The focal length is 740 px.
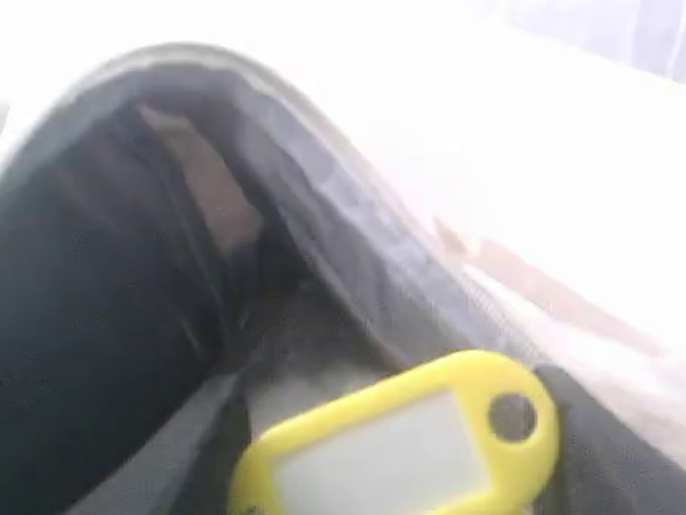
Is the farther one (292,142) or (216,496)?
(292,142)

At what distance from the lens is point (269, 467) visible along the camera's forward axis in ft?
0.328

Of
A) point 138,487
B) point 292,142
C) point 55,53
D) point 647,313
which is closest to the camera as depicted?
point 138,487

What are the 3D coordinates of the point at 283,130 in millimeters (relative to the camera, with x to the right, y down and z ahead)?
(-18, -38, 222)

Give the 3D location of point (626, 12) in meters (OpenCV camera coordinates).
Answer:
(0.235, -0.203, 0.606)

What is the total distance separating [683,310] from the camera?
16.45 inches

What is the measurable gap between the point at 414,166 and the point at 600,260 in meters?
0.139

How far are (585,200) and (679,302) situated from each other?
91 millimetres

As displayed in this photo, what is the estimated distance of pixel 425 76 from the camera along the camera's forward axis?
0.575m

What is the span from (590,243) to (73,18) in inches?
19.18

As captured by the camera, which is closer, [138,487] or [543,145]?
[138,487]

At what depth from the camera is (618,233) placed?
17.98 inches

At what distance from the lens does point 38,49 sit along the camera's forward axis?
24.97 inches

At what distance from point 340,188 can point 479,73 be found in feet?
1.282

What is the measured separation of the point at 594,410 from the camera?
10.0 cm

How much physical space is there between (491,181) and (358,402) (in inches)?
16.13

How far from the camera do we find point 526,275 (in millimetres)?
436

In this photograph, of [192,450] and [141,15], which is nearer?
[192,450]

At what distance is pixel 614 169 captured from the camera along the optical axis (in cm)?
49.4

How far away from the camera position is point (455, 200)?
0.485 meters

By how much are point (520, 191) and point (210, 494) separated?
417 millimetres

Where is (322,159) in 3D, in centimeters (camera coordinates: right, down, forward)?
(-0.6, -2.9, 22.0)

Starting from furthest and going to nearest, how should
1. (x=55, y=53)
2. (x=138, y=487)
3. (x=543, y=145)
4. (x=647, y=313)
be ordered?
(x=55, y=53), (x=543, y=145), (x=647, y=313), (x=138, y=487)
